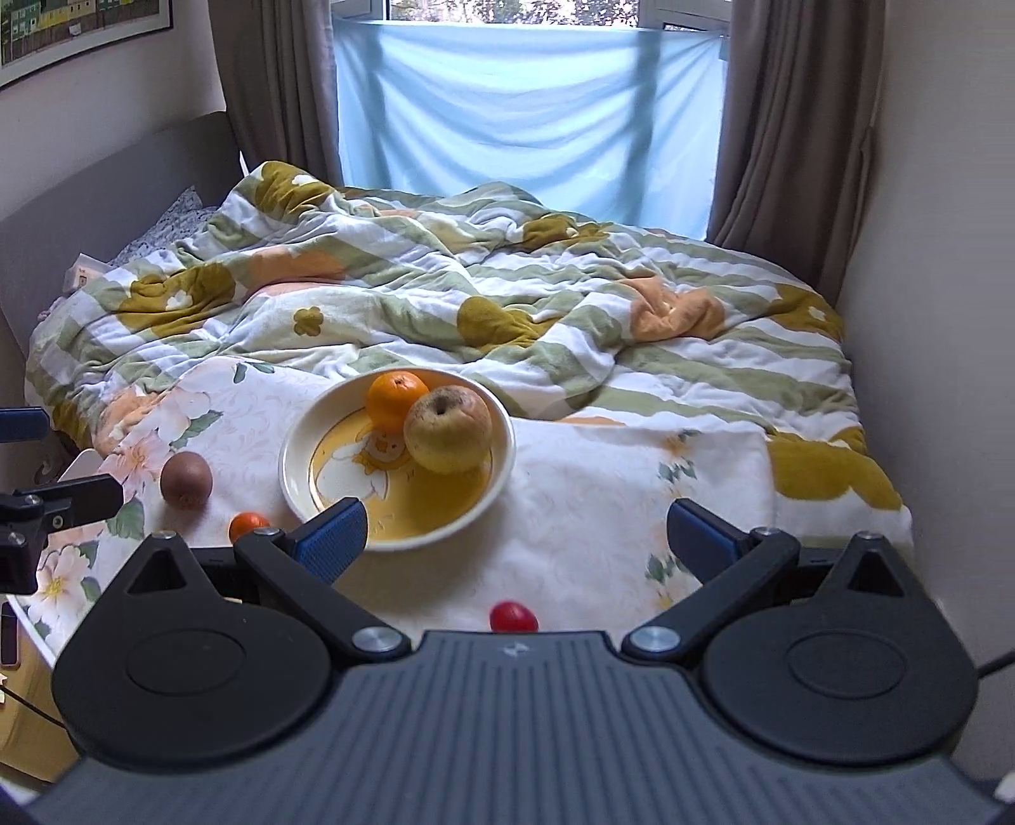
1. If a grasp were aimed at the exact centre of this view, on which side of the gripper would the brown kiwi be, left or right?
left
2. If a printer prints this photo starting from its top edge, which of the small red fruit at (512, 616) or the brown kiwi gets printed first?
the brown kiwi
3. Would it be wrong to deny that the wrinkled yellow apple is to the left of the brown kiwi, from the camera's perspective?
no
